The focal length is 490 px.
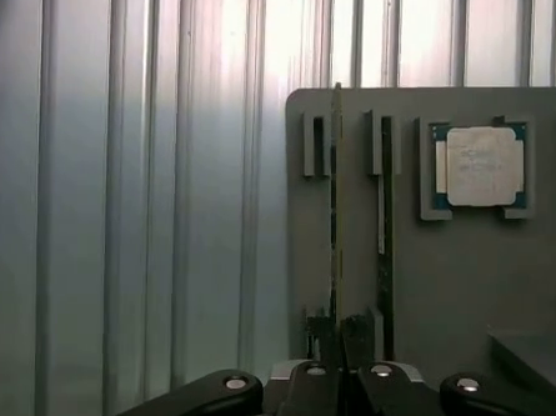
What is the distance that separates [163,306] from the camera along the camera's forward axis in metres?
0.292

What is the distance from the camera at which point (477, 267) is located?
0.918ft

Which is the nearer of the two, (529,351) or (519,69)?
(529,351)

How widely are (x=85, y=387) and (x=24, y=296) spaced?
0.210ft

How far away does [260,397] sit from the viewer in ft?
0.342

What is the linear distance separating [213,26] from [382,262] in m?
0.166

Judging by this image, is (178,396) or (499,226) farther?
(499,226)

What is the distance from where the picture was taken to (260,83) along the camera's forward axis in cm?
28.4

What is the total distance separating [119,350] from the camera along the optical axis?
29.4 centimetres

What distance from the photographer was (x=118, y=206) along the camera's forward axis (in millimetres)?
289

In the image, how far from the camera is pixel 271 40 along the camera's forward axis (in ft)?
0.924

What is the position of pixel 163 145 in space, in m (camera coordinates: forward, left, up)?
(0.286, 0.066, 0.036)

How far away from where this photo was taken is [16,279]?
0.292m

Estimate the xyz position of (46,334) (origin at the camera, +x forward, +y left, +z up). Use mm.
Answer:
(294, 134, -73)

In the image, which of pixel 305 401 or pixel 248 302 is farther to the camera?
pixel 248 302

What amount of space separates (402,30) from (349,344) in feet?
0.689

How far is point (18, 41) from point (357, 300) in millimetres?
246
